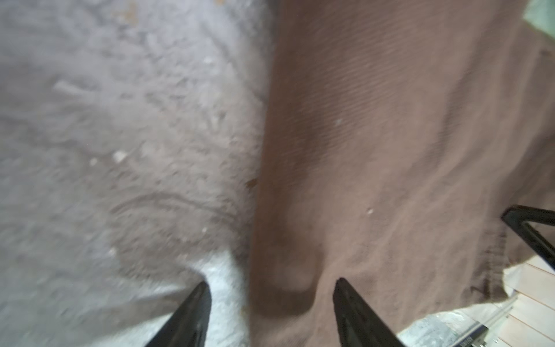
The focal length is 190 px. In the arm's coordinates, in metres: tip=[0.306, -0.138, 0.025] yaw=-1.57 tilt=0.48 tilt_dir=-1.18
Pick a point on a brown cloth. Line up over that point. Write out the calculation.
Brown cloth: pixel (409, 136)
Spot straight below the gripper: (257, 270)
Offset right in the image ≈ 0.060 m
Offset up in the image ≈ 0.068 m
Image right, in the arm's axes = (cos(yaw), sin(yaw)) = (cos(-1.57), sin(-1.57)) = (0.001, -1.000)
Image up, in the arm's axes = (-sin(yaw), cos(yaw)) = (1.000, 0.001)
Move = offset right × image right + offset up × image up = 0.060 × (0.001, -1.000) + 0.068 × (1.000, 0.001) = (0.068, -0.060) m
New position = tip + move = (0.306, -0.138) + (0.068, -0.060) = (0.374, -0.198) m
Distance to move = √(0.068² + (-0.060)²) = 0.091 m
Lined up to begin with (within 0.02 m)? 0.091 ≥ 0.02, so no
